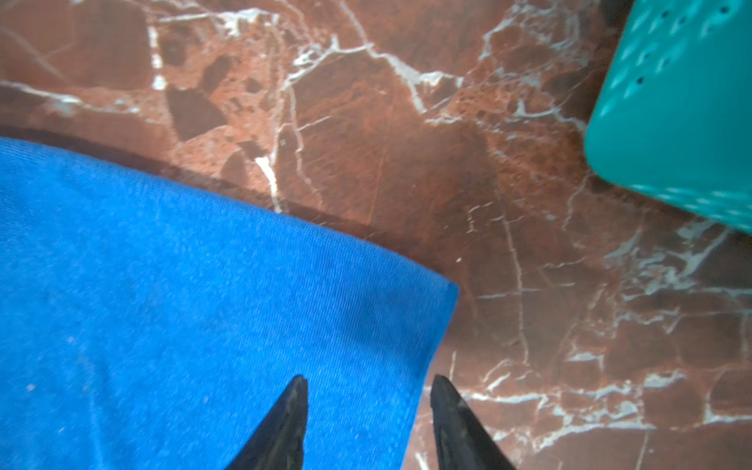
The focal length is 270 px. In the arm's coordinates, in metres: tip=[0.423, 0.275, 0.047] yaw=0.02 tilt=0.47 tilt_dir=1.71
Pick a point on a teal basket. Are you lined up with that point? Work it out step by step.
Teal basket: pixel (669, 129)
Spot straight below the gripper: (367, 354)
Gap right in the picture ≈ 0.088 m
Gap up in the picture ≈ 0.078 m
Picture right, in the arm's axes = (cos(yaw), sin(yaw)) = (cos(0.02), sin(0.02)) = (1.000, 0.020)
Picture up, in the arm's axes = (-sin(yaw), cos(yaw)) = (-0.020, 1.000)
Move = gap right * picture right + gap up * picture up = 0.088 * (1.000, 0.020) + 0.078 * (-0.020, 1.000) = (0.086, 0.080) m
New position = tip + move = (0.423, 0.275) + (0.086, 0.080) = (0.509, 0.355) m
Length of the move = sqrt(0.086^2 + 0.080^2) = 0.117 m
Lined up (within 0.02 m)? 0.117 >= 0.02, so no
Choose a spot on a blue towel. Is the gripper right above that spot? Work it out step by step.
Blue towel: pixel (173, 296)
Spot straight below the gripper: (367, 354)
Gap right in the picture ≈ -0.092 m
Gap up in the picture ≈ 0.024 m
Picture right, in the arm's axes = (cos(yaw), sin(yaw)) = (cos(0.02), sin(0.02)) = (1.000, 0.020)
Picture up, in the arm's axes = (-sin(yaw), cos(yaw)) = (-0.020, 1.000)
Move = gap right * picture right + gap up * picture up = -0.092 * (1.000, 0.020) + 0.024 * (-0.020, 1.000) = (-0.092, 0.022) m
New position = tip + move = (0.423, 0.275) + (-0.092, 0.022) = (0.331, 0.297) m
Length of the move = sqrt((-0.092)^2 + 0.022^2) = 0.095 m
Lined up (within 0.02 m)? 0.095 >= 0.02, so no
